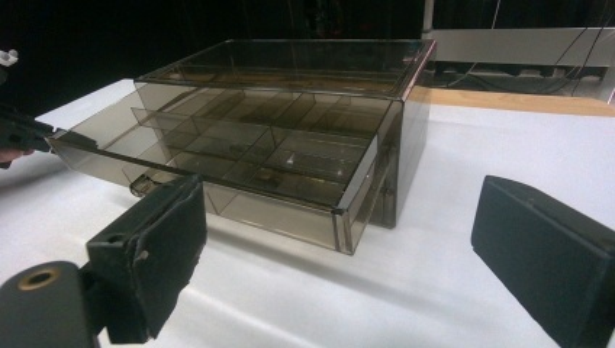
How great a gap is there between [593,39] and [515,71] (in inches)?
24.99

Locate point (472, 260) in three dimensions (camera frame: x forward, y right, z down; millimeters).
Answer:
(207, 109, 57)

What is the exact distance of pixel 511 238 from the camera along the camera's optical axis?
0.249 ft

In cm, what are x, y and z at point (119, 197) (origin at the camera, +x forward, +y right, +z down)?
(31.2, -18.6, 2.4)

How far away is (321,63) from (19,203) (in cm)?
34.4

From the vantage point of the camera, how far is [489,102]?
41.8 centimetres

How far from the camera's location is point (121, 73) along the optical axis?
126.4 centimetres

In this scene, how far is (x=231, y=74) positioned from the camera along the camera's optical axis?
1.184 feet

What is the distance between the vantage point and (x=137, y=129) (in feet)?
0.924

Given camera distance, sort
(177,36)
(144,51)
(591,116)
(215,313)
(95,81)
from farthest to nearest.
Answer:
1. (177,36)
2. (144,51)
3. (95,81)
4. (591,116)
5. (215,313)

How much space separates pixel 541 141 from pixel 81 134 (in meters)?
0.406

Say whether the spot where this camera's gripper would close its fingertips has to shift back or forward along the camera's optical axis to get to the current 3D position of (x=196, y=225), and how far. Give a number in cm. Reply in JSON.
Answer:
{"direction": "back", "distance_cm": 2.9}

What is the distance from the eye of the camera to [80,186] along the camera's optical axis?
1.109 feet

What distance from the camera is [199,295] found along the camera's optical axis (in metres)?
0.212

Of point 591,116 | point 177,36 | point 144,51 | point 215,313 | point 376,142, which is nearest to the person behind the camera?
point 376,142

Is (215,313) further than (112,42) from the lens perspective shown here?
No

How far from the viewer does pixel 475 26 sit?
65.74 inches

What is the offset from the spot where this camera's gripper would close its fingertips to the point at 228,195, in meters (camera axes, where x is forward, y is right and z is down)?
(0.048, -0.049, 0.004)

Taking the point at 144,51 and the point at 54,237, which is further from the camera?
the point at 144,51

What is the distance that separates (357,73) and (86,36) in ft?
4.042

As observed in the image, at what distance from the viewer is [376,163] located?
0.580 feet

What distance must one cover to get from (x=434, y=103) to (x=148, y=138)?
35.0 centimetres

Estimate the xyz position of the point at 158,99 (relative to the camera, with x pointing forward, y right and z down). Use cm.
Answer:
(27.5, -13.0, -6.5)

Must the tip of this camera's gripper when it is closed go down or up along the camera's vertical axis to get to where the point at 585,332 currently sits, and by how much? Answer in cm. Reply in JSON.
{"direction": "down", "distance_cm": 2.4}

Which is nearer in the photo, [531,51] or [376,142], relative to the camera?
[376,142]

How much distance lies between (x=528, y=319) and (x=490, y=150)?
17.4cm

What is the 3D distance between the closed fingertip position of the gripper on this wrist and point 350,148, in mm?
105
